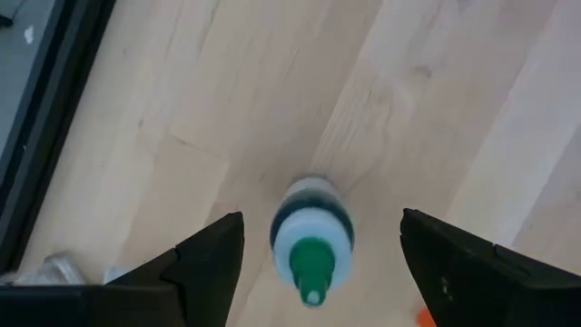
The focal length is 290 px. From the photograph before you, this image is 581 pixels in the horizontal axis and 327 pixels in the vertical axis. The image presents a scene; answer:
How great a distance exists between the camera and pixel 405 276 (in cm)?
19.2

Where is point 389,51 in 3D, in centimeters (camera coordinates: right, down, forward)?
(6.0, -7.1, 18.1)

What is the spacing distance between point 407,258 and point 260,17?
0.533 ft

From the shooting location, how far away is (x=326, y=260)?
0.092m

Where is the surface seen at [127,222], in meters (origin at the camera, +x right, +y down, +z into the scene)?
(-0.114, 0.038, 0.202)

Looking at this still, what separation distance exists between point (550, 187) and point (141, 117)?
0.874 ft

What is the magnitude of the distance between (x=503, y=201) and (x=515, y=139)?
0.039 m

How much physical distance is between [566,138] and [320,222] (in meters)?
0.180

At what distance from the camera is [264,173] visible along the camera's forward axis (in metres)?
0.193

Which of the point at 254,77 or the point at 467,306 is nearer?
the point at 467,306

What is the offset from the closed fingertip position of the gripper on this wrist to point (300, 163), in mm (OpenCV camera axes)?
(-5, -21, 81)

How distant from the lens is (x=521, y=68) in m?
0.176

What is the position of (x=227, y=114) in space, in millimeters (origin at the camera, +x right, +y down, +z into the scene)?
(-43, -34, 192)

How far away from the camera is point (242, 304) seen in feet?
0.658

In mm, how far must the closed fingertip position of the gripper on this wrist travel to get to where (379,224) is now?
95

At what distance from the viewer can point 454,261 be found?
7.5cm

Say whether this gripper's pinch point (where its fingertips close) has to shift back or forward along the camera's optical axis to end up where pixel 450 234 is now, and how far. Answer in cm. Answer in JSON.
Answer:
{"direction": "back", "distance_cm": 2.9}

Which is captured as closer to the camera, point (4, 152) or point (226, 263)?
point (226, 263)

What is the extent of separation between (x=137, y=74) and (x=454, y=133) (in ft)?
0.683

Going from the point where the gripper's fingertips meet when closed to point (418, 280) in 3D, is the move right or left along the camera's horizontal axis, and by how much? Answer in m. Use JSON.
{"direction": "right", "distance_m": 0.030}

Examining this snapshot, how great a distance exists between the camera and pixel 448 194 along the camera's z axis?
18.5 cm

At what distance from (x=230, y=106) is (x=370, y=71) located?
3.63 inches

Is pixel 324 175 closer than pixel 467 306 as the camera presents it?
No

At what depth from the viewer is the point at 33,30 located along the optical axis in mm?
193

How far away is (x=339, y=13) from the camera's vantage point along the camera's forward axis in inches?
7.12
